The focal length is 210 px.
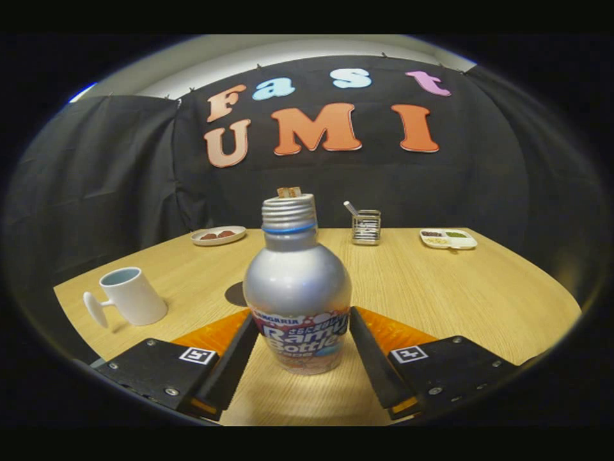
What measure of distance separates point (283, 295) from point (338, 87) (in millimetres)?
1094

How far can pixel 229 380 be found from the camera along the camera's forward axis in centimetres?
7.1

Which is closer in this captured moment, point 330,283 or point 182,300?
point 330,283

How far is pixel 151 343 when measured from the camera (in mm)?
68

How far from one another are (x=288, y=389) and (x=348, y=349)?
0.254ft

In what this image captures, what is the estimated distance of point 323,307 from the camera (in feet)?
0.364

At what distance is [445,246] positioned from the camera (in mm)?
448

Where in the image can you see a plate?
[218, 236]

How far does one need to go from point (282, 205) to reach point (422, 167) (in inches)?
36.90

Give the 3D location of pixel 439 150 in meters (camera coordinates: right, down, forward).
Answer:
(0.612, -0.426, 0.758)

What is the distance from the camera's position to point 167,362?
0.057m

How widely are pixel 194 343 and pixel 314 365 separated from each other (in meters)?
0.098

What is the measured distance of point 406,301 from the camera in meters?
0.264

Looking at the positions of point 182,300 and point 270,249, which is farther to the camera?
point 182,300

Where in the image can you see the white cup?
[133,296]

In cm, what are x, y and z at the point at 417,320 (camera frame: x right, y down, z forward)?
(14.2, 12.9, 21.7)

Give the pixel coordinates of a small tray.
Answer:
(448, 239)

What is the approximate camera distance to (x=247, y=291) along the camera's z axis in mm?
120

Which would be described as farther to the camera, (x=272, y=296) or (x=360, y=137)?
(x=360, y=137)

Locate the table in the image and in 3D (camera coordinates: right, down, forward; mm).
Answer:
(460,295), at (239, 111, 246)

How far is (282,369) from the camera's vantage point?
156 millimetres

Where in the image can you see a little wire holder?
(365, 227)

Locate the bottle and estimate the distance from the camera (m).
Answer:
[298, 295], 0.107 m
